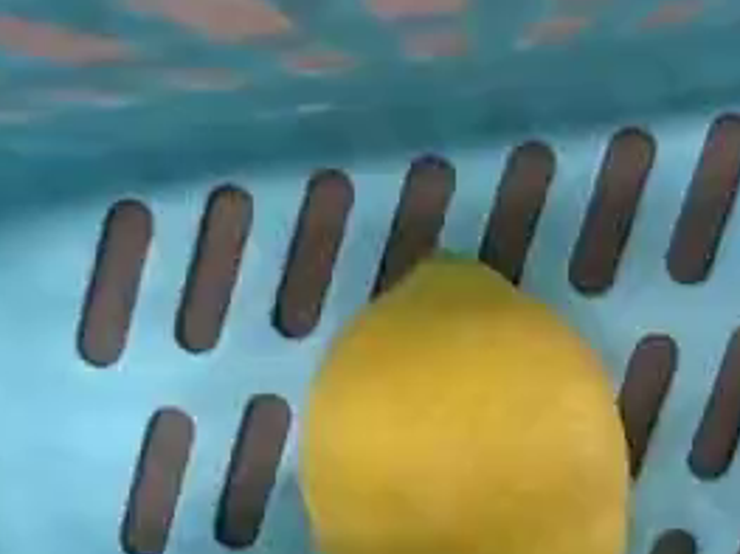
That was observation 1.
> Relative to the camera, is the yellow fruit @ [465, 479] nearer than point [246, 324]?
Yep
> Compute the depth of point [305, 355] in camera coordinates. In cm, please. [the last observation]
About 24.5 cm
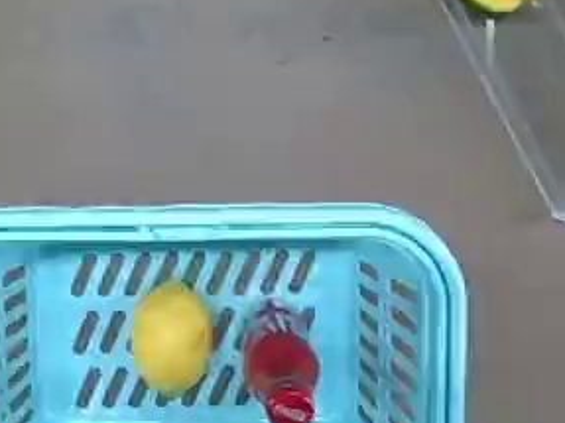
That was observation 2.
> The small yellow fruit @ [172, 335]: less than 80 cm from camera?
Yep
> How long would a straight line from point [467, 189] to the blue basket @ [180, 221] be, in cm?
About 28.0 cm
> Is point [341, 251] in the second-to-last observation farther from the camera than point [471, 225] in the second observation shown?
Nope
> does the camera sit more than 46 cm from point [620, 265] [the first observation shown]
Nope
